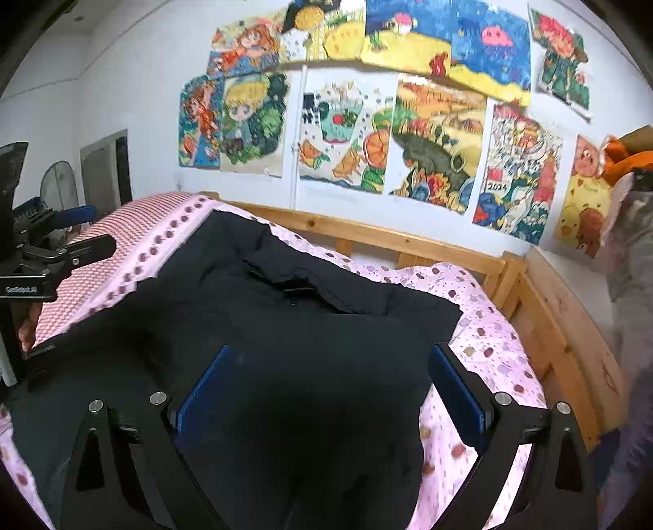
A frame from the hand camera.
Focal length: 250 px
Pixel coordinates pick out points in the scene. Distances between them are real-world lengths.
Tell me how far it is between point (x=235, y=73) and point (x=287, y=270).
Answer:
They're about 28.9 in apart.
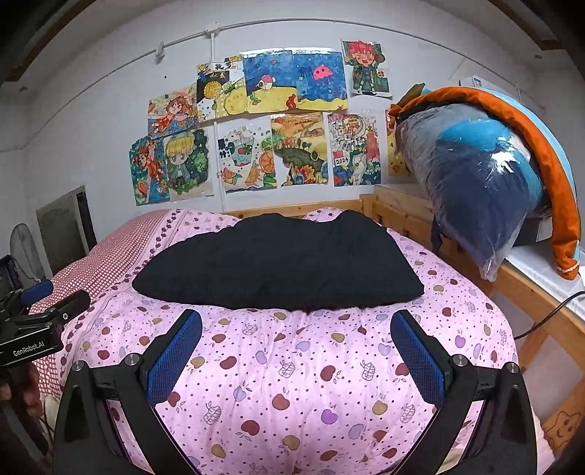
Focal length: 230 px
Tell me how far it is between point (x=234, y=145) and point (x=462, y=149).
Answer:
They're about 37.3 in apart.
